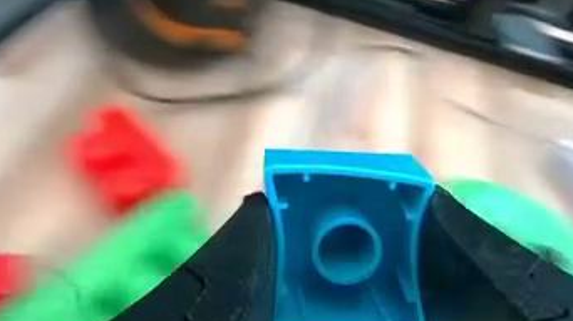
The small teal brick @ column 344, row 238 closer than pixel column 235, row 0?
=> Yes.
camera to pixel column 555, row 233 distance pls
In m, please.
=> 0.245 m.
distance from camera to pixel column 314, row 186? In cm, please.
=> 10.0 cm.
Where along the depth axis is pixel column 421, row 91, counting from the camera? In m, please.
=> 0.470 m.
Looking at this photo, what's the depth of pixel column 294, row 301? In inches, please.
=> 4.0 in.
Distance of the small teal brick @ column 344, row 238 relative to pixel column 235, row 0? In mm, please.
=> 289 mm.
